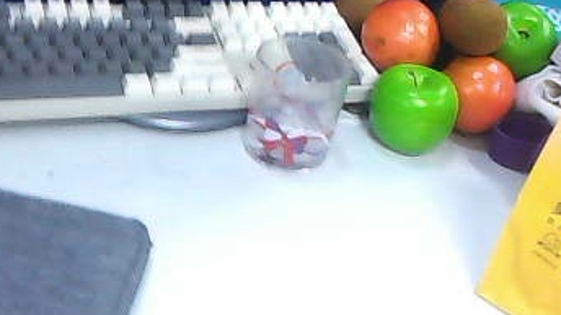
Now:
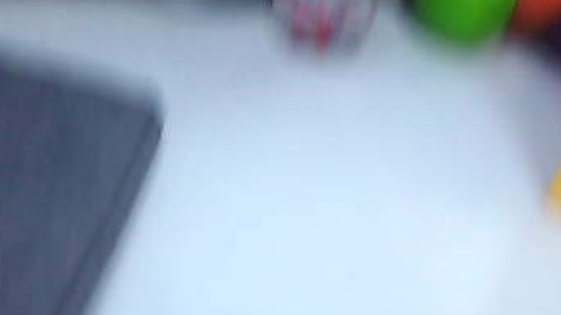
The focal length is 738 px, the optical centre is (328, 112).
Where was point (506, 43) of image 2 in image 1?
[453, 149]
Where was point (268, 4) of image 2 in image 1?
[242, 127]
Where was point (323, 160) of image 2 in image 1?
[286, 272]
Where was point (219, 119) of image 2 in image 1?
[198, 240]
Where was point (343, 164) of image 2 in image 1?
[303, 274]
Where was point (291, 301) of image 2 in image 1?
out of view
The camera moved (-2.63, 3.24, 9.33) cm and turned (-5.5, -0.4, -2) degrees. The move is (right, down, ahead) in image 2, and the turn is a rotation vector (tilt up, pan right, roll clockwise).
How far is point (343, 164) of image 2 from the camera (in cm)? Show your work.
Match in image 1: (303, 274)
Lens distortion: small
Corrected for the turn = (303, 274) rotated by (5.5, 0.4, 2) degrees = (304, 200)
Disparity in x = 304 - 343 = -39 px
Pixels from centre = 304 - 328 = -24 px
Depth = (focal length × move right - pixels from centre × move ahead) / disparity = (738 × (-2.63) - (-24) × 9.33) / (-39) = (-1940.94 - (-223.92)) / (-39) = -1717.02 / (-39) = 44.0 cm
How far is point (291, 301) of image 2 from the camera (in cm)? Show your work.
Match in image 1: out of view, so can't triangulate
Depth by eye ≈ 34.9 cm
